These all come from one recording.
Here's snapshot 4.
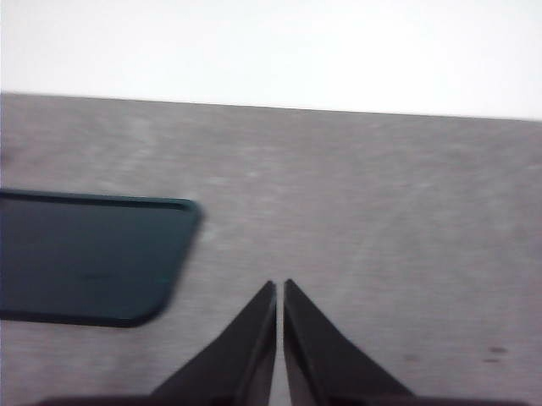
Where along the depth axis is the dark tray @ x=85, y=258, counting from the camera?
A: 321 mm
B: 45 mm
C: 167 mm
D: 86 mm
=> A
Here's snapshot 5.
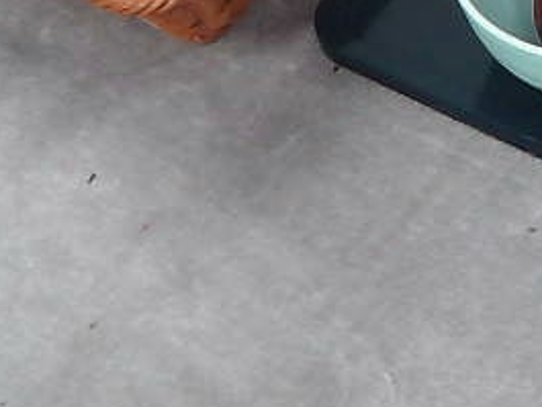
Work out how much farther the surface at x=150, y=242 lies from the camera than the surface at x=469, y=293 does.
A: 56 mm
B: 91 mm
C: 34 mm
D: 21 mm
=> A
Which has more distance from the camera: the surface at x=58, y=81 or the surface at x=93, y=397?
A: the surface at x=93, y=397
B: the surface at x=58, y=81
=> B
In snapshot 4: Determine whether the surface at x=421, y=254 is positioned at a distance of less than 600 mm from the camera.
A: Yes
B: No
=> A
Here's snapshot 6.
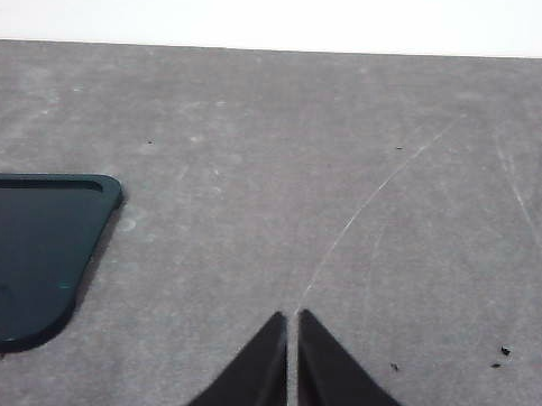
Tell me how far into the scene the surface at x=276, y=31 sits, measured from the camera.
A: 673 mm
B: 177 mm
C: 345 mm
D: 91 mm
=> A
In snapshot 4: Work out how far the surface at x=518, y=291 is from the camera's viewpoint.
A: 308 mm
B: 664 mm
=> A
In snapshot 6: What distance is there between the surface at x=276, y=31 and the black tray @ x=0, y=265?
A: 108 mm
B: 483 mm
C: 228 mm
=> B
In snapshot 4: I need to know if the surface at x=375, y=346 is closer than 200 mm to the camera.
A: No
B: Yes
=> A
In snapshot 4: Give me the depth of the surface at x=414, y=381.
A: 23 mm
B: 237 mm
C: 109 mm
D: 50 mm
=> B
